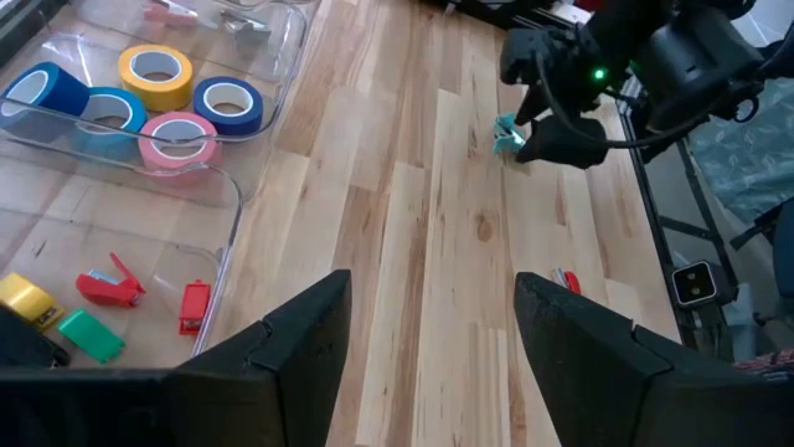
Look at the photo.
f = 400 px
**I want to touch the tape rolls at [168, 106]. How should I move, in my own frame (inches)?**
9.0 in to the left, 1.3 in up, 11.4 in forward

